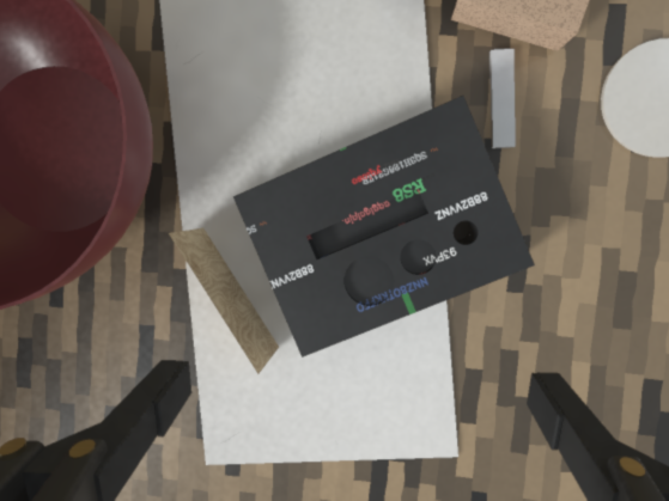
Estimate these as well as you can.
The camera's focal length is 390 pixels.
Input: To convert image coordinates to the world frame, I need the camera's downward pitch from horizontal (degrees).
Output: 78°.
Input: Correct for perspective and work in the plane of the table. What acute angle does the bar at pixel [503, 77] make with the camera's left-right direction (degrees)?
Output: 88°.
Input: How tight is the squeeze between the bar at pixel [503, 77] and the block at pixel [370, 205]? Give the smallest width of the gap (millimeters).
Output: 13 millimeters.
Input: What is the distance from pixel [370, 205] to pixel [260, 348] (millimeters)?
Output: 136 millimeters.
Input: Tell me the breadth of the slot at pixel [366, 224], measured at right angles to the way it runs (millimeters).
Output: 19 millimeters.
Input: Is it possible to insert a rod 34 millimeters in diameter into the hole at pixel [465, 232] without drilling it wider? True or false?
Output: False.
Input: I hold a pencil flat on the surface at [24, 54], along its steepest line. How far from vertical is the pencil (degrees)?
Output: 54°.
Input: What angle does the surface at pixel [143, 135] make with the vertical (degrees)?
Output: 11°.
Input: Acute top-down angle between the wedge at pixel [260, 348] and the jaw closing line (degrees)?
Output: 56°.
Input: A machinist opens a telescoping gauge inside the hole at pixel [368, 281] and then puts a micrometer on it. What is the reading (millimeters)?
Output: 36 millimeters.
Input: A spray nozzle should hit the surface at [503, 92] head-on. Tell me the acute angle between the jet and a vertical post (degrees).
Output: 0°.
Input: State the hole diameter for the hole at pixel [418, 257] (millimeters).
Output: 25 millimeters.
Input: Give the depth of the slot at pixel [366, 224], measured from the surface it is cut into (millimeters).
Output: 13 millimeters.
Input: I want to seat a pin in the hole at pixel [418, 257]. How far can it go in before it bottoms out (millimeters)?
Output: 6 millimeters.
